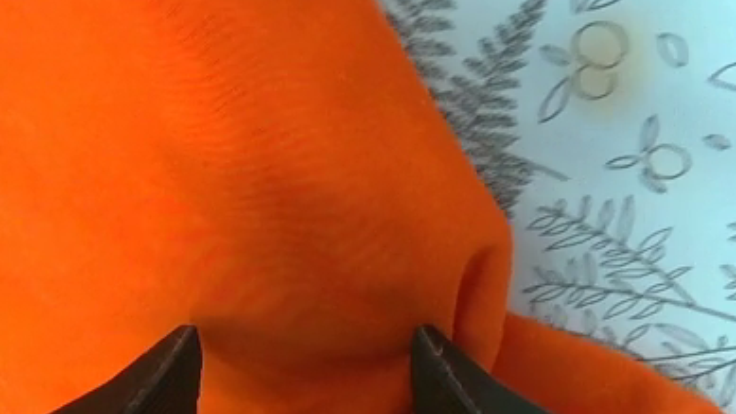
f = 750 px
Measured at the fingertips, my distance to the orange cloth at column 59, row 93 is 0.077 m.
